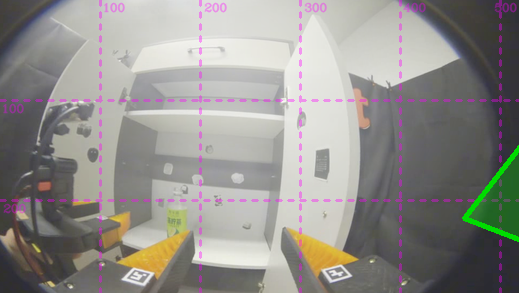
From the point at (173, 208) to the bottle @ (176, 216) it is 2.9 cm.
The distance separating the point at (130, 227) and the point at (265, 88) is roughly 77.8 cm.
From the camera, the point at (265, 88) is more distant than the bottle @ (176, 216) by 17.6 cm.
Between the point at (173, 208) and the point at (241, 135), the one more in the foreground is the point at (173, 208).
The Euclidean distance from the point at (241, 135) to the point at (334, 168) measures 52.8 cm.
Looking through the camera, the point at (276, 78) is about 51.5 cm away.
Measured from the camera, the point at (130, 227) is 44.4 cm away.
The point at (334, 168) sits 18.1 cm from the camera.
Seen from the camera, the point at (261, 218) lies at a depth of 64.8 cm.
